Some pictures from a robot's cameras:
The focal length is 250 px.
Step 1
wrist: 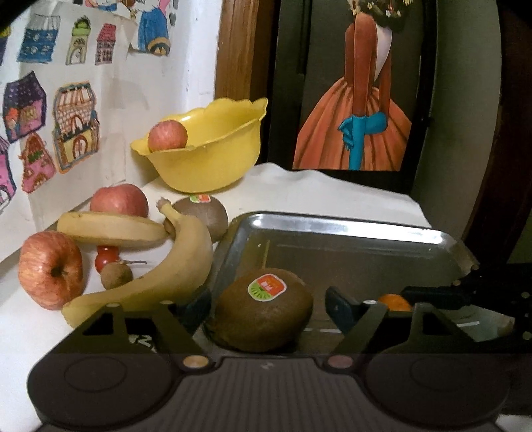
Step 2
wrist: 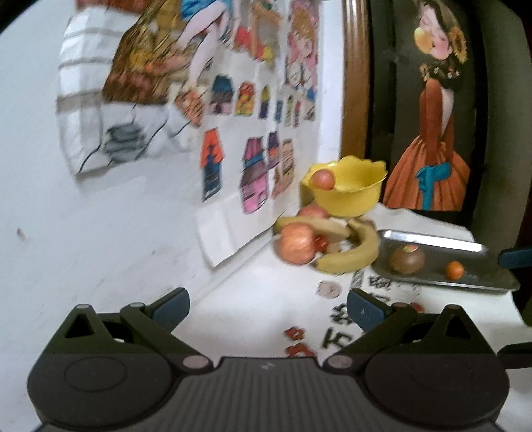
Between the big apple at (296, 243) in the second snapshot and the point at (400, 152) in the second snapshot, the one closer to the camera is the big apple at (296, 243) in the second snapshot.
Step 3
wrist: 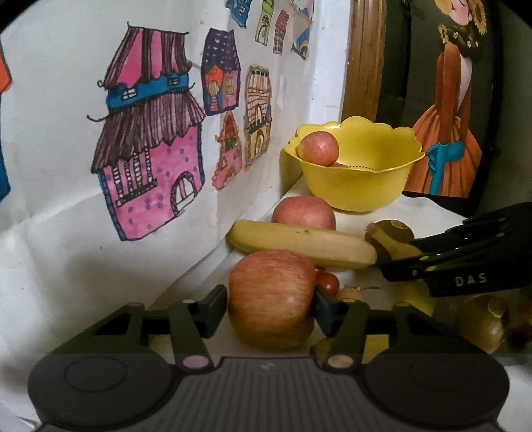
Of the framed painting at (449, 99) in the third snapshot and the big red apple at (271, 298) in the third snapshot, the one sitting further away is the framed painting.
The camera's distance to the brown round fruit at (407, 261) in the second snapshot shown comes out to 33.2cm.
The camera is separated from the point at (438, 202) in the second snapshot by 103.1cm.
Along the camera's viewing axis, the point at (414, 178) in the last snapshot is 78.5cm out.
